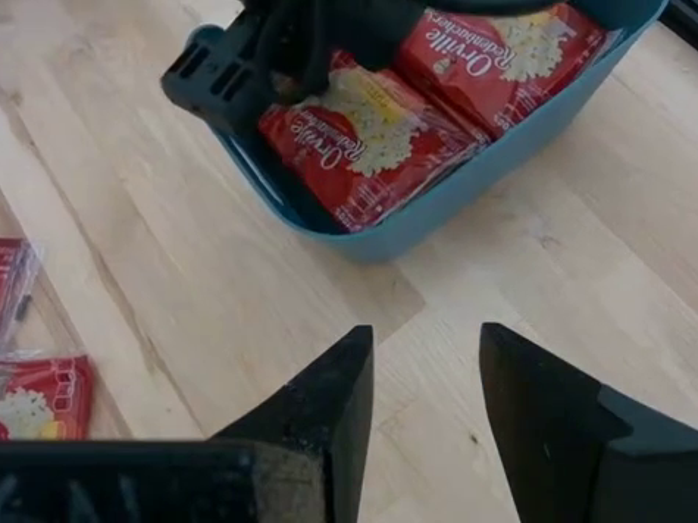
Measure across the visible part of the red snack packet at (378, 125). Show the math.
Real size ≈ 9.9 cm
Opposite edges: (309, 186), (417, 93)
Size in pixels = √((417 − 309)² + (186 − 93)²) = 143 px
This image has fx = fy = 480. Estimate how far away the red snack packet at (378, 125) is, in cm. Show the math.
Distance = focal length × real size ÷ size in pixels = 480 × 9.9 ÷ 143 = 33.2 cm
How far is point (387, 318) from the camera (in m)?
0.35
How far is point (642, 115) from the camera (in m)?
0.37
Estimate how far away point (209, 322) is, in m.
0.37
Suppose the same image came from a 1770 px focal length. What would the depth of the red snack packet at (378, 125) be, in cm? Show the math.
Distance = focal length × real size ÷ size in pixels = 1770 × 9.9 ÷ 143 = 122.5 cm
